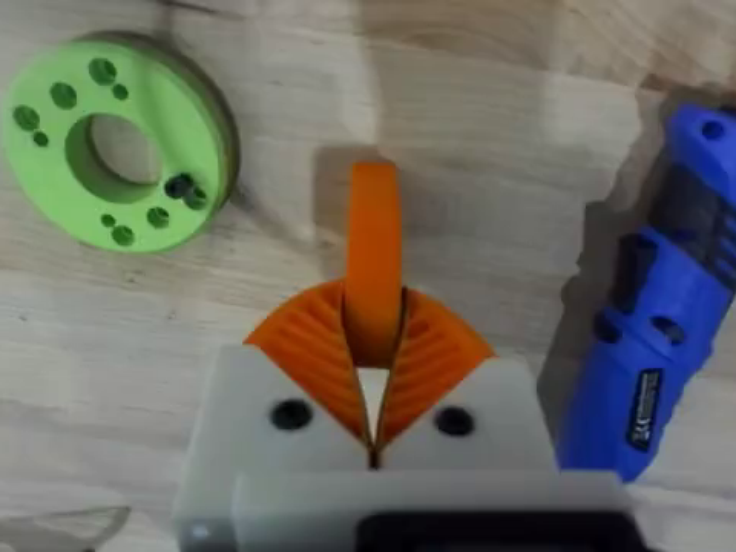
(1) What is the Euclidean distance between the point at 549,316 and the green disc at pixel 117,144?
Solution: around 8.5 inches
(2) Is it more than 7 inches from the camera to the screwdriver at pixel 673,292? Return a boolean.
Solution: true
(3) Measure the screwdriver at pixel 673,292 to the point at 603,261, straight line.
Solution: around 1.6 inches
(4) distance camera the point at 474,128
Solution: around 9.2 inches
